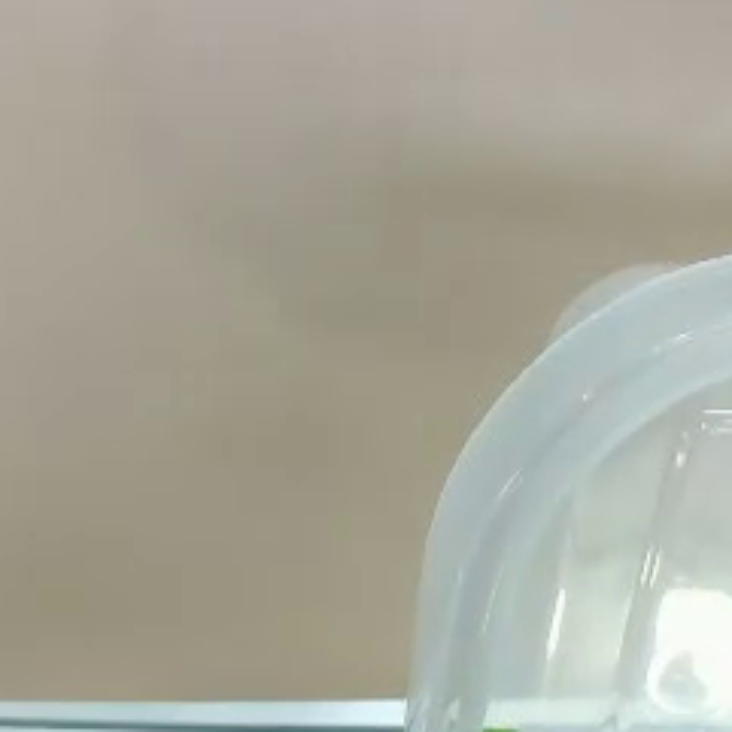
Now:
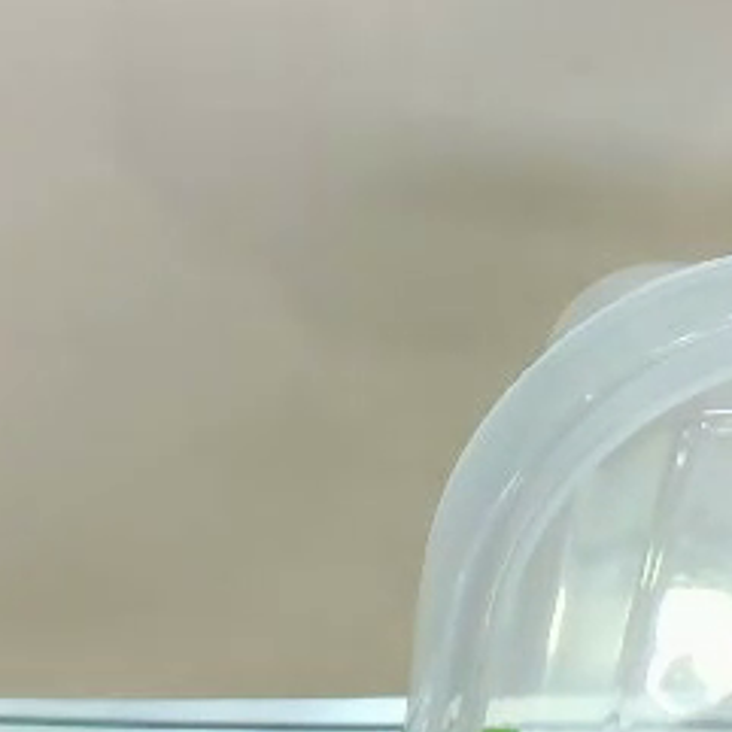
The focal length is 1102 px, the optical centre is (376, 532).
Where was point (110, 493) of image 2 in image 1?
[110, 495]
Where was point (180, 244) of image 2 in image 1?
[180, 247]
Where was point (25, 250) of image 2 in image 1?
[26, 253]
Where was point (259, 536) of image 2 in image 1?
[259, 538]
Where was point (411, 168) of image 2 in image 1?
[410, 172]
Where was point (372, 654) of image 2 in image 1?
[371, 656]
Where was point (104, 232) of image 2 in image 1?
[104, 235]
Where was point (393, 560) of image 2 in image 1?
[392, 562]
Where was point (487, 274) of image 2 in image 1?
[486, 277]
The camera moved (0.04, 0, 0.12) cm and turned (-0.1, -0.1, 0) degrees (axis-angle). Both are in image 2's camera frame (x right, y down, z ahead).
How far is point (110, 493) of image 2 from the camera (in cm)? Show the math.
Same point in image 1: (110, 495)
Lens distortion: small
Corrected for the turn = (110, 495) rotated by (0.1, 0.1, 0) degrees = (112, 493)
Shift in x = 112 − 110 = 2 px, too small to triangulate
Depth by eye ≈ 37.7 cm
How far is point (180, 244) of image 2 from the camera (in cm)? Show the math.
Same point in image 1: (180, 247)
Lens distortion: too large to triangulate
Depth by eye ≈ 34.8 cm
